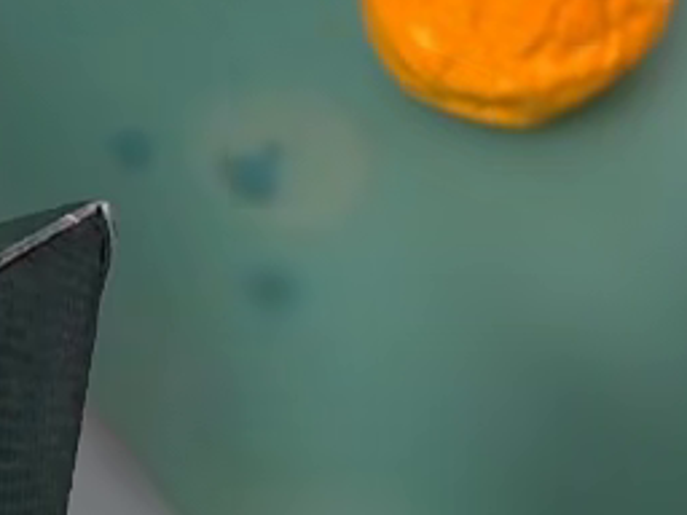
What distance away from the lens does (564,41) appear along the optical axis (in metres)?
0.198

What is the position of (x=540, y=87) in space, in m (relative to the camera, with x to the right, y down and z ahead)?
(0.039, -0.034, 0.205)

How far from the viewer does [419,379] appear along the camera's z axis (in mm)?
204

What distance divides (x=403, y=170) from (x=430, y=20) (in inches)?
1.51

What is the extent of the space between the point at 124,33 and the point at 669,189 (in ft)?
0.457

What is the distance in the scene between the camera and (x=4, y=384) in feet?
0.252

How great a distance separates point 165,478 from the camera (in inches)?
8.02

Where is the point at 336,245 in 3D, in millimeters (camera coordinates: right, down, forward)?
(-1, -3, 223)

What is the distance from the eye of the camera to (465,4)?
0.196 metres

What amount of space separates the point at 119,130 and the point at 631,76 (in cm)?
11.9

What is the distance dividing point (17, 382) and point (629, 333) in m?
0.143

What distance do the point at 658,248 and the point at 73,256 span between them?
0.143m

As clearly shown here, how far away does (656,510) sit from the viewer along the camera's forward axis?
0.596 feet

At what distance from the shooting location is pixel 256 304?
220 mm

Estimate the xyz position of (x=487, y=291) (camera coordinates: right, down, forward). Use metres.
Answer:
(0.029, 0.006, 0.210)

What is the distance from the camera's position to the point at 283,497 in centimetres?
19.7

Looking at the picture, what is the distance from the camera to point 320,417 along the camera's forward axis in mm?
204
